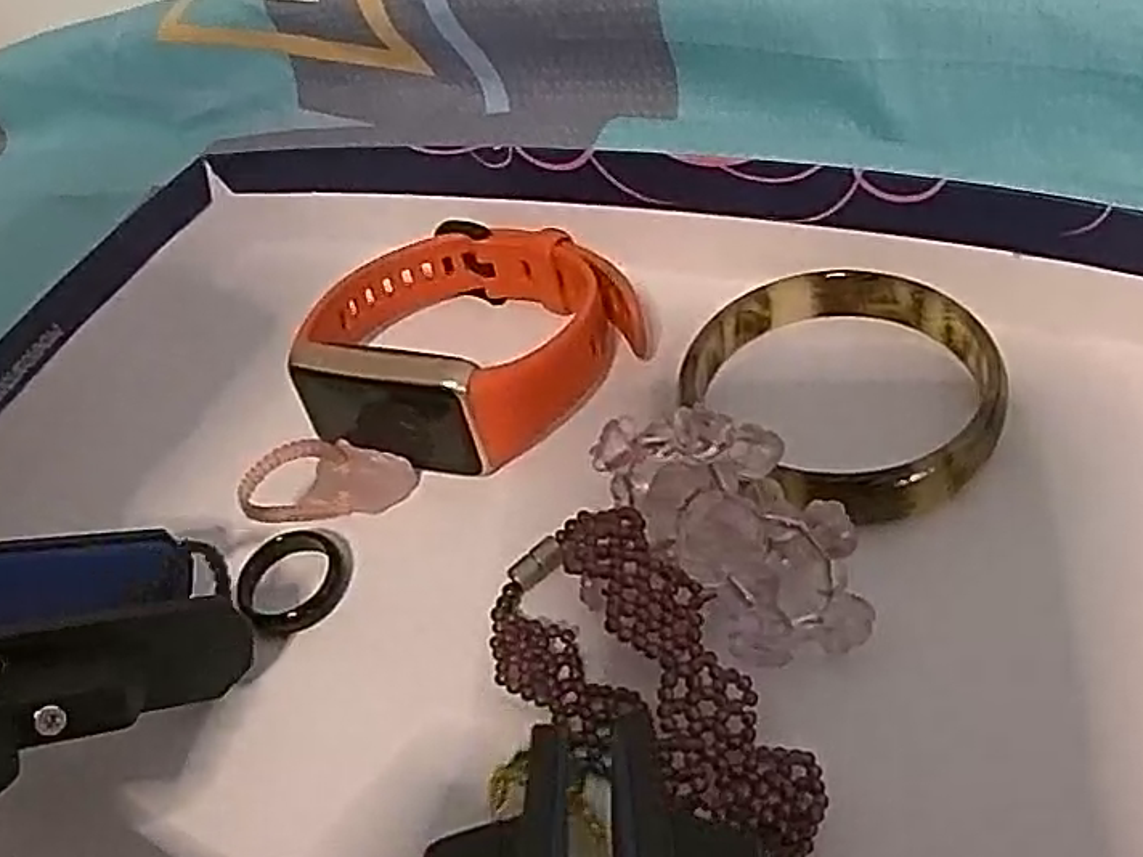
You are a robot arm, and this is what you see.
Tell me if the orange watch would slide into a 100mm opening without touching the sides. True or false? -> True
